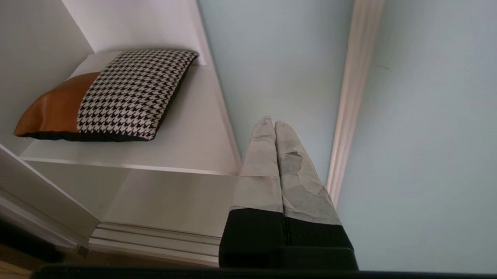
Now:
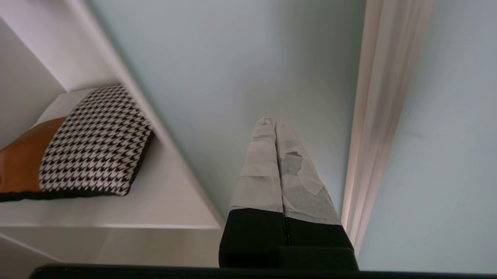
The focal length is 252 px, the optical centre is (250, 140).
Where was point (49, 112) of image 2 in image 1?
[82, 68]
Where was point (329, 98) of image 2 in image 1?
[332, 43]
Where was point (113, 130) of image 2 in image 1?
[142, 86]
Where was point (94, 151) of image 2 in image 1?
[126, 101]
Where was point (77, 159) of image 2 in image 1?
[110, 107]
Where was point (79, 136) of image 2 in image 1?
[112, 88]
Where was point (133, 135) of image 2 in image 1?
[160, 92]
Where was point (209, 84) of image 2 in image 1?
[252, 27]
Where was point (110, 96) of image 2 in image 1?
[138, 58]
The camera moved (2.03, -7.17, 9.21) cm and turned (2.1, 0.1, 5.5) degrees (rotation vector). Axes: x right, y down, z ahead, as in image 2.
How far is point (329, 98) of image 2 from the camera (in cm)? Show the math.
In image 1: (332, 43)
Lens distortion: small
With the camera's turn undone = (332, 43) rotated by (-2.1, -0.1, -5.5) degrees = (321, 46)
Parallax in y = 46 - 98 = -52 px
Pixels from centre = 46 - 140 = -94 px
Depth = (focal length × move down - pixels from centre × move ahead) / parallax = (252 × (-7.17) - (-94) × 9.21) / (-52) = (-1806.84 - (-865.74)) / (-52) = -941.1 / (-52) = 18.1 cm
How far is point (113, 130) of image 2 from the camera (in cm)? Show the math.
In image 1: (142, 86)
Lens distortion: small
With the camera's turn undone = (142, 86) rotated by (-2.1, -0.1, -5.5) degrees = (138, 106)
Parallax in x = 138 - 113 = 25 px
Pixels from centre = 138 - 250 = -112 px
Depth = (focal length × move right - pixels from centre × move ahead) / parallax = (252 × 2.03 - (-112) × 9.21) / 25 = (511.56 - (-1031.52)) / 25 = 1543.08 / 25 = 61.7 cm
